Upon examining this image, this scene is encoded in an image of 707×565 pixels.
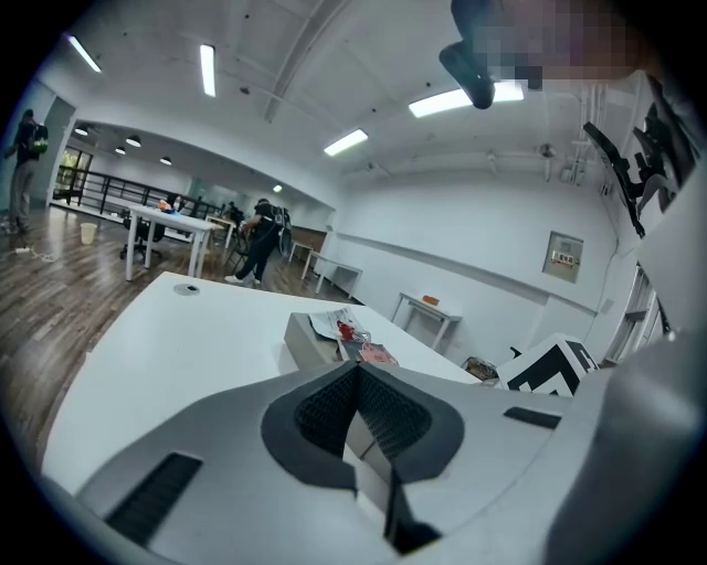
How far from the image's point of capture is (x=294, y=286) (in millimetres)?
3118

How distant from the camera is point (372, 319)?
655 millimetres

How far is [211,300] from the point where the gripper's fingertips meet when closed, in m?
0.392

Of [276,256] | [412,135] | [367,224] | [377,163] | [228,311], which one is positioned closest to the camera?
[228,311]

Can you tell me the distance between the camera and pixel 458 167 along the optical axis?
2.260m

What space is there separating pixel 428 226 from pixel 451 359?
2149 mm

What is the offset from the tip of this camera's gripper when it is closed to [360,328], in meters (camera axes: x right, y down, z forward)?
(0.000, 0.037, 0.193)

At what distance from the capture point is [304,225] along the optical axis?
5722 mm

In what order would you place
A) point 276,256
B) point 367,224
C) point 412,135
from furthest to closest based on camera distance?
point 276,256 → point 367,224 → point 412,135

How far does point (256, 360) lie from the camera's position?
0.229 metres

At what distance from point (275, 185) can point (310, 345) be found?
18.964 feet

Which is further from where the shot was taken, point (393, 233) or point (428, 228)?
point (393, 233)

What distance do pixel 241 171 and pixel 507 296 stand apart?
6.339 metres

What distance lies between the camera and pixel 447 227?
7.908ft

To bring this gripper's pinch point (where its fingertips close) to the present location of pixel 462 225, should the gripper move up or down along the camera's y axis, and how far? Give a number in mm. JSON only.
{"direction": "up", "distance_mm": 879}

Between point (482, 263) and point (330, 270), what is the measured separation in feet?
11.826

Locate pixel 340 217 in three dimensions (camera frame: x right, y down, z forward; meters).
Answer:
(-0.452, -1.812, 4.701)

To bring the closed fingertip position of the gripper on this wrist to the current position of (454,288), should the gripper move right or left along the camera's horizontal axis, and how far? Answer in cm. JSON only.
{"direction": "right", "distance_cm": 144.8}

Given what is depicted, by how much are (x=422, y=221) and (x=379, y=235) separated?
987 millimetres

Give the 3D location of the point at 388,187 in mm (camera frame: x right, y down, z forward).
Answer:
(727, -2121, 3496)

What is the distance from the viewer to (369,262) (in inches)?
143.46

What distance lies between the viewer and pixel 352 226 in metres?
4.191

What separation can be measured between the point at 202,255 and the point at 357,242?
10.344 feet

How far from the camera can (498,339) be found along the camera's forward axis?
170.5 centimetres

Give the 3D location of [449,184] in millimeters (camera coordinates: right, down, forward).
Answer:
(1593, -1639, 2439)

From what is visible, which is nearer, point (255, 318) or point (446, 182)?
point (255, 318)

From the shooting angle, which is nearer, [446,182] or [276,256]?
[446,182]
